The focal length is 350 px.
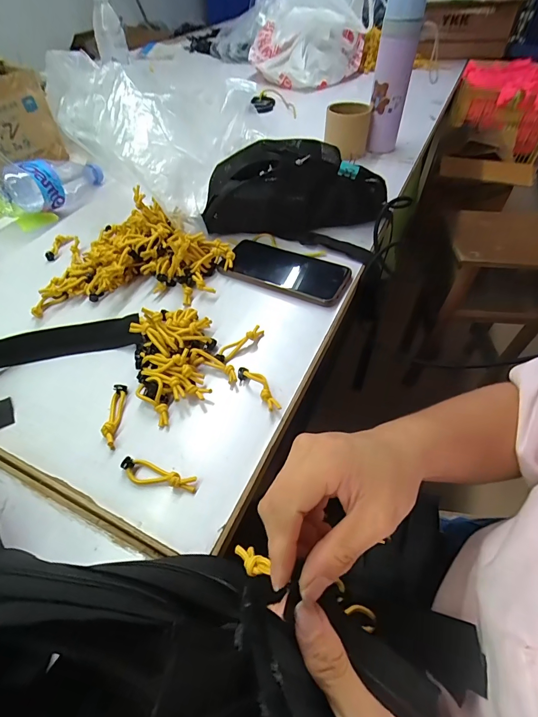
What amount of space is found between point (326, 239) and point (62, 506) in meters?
0.43

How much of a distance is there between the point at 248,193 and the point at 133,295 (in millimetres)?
213

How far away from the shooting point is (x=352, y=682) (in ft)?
0.51

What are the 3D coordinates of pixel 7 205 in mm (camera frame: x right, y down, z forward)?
(-387, -226, 516)

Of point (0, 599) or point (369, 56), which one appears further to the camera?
point (369, 56)

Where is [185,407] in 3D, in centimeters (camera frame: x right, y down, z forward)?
(-7.9, 4.6, 32.9)

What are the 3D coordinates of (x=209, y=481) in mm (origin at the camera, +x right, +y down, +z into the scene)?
(-48, 100, 283)

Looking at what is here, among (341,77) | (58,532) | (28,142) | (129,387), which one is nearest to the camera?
(58,532)

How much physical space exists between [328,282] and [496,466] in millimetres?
257

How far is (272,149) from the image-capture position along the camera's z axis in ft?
1.54

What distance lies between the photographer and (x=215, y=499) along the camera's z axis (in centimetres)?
27.2

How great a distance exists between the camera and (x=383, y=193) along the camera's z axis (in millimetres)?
501

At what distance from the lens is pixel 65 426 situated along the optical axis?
1.048 feet

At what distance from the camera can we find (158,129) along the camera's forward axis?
0.47 metres

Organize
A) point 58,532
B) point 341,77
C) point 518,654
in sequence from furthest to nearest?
point 341,77 > point 58,532 > point 518,654

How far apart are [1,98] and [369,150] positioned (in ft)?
2.17

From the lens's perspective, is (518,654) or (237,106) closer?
(518,654)

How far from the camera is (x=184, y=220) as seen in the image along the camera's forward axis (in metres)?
0.50

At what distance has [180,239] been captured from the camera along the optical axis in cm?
43.0

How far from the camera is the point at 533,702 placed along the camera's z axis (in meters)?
0.16

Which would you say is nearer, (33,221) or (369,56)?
(33,221)

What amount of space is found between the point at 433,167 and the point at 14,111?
1.80 meters

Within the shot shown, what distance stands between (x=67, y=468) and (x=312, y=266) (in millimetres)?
350
